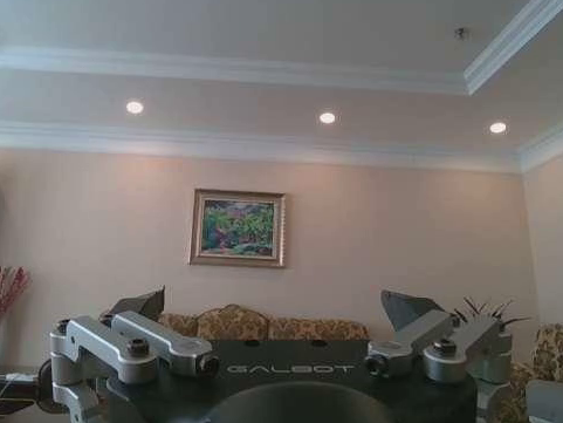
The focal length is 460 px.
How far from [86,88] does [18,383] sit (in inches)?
80.19

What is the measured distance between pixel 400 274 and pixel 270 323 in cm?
121.6

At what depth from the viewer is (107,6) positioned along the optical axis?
2.541 metres

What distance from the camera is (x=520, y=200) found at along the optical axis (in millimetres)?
4257

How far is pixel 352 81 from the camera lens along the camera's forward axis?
10.507ft

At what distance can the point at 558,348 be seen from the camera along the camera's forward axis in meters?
2.607

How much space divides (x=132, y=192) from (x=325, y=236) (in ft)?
5.548

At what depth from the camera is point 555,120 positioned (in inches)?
147.16

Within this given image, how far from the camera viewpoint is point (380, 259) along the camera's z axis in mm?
3960

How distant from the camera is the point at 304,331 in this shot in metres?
3.399

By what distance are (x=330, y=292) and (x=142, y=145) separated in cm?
204.9

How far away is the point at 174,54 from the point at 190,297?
1.883 metres

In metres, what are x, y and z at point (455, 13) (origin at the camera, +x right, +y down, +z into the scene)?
(0.994, -1.132, 2.627)

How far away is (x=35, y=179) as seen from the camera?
3772mm

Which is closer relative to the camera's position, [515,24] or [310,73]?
[515,24]

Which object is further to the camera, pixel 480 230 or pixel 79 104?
pixel 480 230

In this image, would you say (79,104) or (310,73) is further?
(79,104)

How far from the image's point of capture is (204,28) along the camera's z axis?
2758 millimetres

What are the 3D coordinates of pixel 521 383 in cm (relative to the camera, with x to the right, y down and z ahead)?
(122.8, 88.3, 244.9)

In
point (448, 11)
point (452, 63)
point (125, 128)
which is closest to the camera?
point (448, 11)

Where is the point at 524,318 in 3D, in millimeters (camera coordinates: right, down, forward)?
(2029, 889, 3974)

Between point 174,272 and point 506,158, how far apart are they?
316.1 centimetres

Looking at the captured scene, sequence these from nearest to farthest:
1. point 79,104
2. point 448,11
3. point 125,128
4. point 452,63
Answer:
point 448,11 < point 452,63 < point 79,104 < point 125,128
